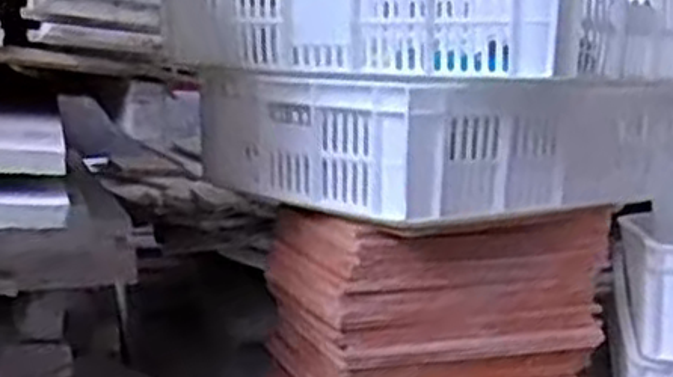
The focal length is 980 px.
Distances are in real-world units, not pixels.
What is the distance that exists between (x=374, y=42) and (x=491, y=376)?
431 mm

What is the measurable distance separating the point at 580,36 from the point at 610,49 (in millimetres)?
77

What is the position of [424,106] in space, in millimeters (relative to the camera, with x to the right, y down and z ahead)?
(87, -80, 962)

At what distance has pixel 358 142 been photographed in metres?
1.01

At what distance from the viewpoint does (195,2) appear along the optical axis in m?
1.16

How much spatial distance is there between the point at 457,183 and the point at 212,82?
345mm

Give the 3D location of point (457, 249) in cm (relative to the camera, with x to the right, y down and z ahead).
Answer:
(13.7, 6.9, 109.6)

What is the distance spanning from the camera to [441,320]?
1124 millimetres

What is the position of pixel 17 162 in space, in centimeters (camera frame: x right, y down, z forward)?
(-26.5, -2.1, 83.4)

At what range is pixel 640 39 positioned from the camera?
3.440 feet

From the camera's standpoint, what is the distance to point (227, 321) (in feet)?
5.45

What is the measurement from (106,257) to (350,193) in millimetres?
273

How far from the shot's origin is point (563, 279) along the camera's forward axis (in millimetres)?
1158

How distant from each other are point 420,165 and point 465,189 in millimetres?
76

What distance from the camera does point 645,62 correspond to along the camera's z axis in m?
1.07

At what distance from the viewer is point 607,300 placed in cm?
155.8

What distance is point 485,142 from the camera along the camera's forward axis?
3.342 ft

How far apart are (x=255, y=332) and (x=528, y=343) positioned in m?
0.43
